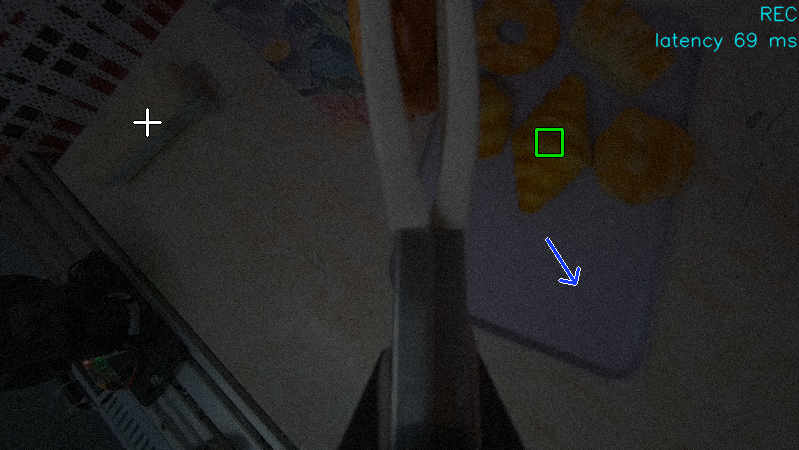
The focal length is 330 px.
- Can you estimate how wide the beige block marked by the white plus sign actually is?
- 8.7 cm
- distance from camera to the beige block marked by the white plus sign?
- 43.0 cm
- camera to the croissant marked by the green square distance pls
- 33.4 cm
